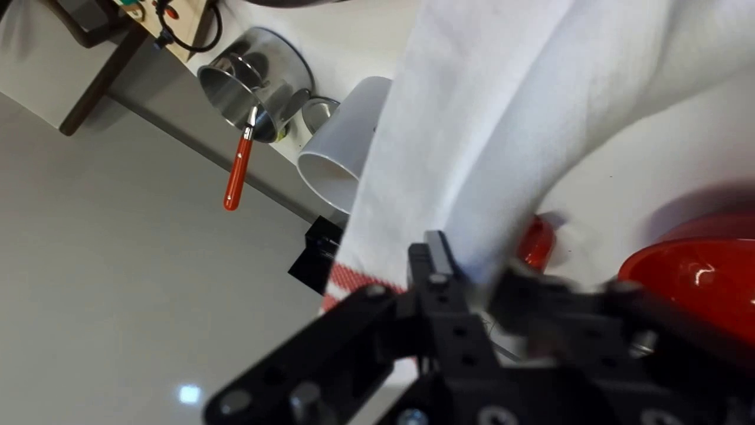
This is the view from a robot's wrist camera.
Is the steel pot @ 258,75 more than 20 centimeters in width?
No.
